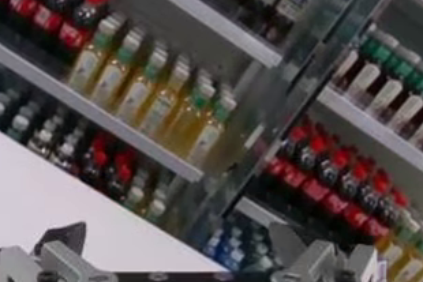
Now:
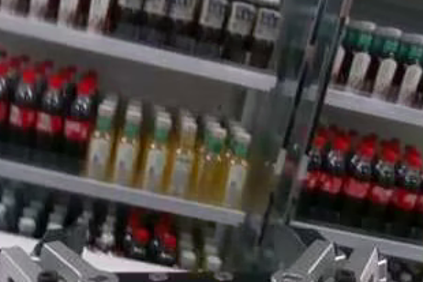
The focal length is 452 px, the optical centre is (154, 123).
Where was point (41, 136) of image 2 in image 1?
[36, 29]
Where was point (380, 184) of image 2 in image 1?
[338, 194]
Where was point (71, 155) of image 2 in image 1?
[59, 58]
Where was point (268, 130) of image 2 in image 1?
[256, 105]
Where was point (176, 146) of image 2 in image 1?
[162, 87]
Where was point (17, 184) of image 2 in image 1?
[0, 67]
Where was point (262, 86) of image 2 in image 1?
[266, 61]
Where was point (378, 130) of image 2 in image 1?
[359, 144]
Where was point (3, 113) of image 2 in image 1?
out of view
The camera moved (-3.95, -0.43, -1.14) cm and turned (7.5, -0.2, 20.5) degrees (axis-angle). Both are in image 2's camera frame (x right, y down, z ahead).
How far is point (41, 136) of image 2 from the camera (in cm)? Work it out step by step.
In image 1: (36, 29)
Lens distortion: small
Without the rotation = (36, 29) rotated by (-7.5, 0.2, -20.5) degrees = (24, 134)
Parallax in x = 24 - 41 = -17 px
Pixels from centre = 24 - 154 = -130 px
Depth = (focal length × move right - pixels from centre × move ahead) / parallax = (452 × (-3.95) - (-130) × (-1.14)) / (-17) = (-1785.4 - 148.2) / (-17) = -1933.6 / (-17) = 113.7 cm
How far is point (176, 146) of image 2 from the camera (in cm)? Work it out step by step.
In image 1: (162, 87)
Lens distortion: small
Without the rotation = (162, 87) rotated by (-7.5, 0.2, -20.5) degrees = (161, 144)
Parallax in x = 161 - 176 = -15 px
Pixels from centre = 161 - 154 = 7 px
Depth = (focal length × move right - pixels from centre × move ahead) / parallax = (452 × (-3.95) - 7 × (-1.14)) / (-15) = (-1785.4 - (-7.98)) / (-15) = -1777.42 / (-15) = 118.5 cm
